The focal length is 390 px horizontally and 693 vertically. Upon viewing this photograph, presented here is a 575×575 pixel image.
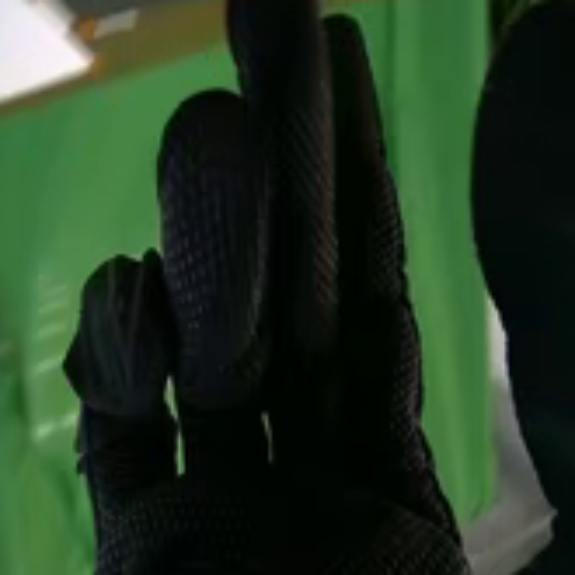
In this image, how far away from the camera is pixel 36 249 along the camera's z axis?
112.6 centimetres

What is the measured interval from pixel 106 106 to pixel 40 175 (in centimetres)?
22.3

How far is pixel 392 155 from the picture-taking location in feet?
4.339

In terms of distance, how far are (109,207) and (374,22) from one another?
891 millimetres

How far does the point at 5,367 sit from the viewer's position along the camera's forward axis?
1141 mm

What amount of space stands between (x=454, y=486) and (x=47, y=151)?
157.2 cm

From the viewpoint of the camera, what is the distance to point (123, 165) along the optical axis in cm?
116.8

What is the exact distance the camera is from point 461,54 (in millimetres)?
1277

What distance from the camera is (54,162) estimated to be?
111.3 centimetres

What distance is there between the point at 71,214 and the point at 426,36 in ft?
3.779

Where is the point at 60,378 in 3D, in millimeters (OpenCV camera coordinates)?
(-711, 160, 1194)

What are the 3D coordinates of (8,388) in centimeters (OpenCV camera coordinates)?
(-85.2, 17.4, 115.1)

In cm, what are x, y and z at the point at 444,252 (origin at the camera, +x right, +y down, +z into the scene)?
(53.6, -6.8, 138.1)

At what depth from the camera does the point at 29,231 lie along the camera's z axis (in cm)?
111.4

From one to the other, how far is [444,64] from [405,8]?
160 millimetres

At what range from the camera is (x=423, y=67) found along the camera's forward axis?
128.9 centimetres

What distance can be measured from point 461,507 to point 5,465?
5.333ft

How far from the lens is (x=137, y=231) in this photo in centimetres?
120.2
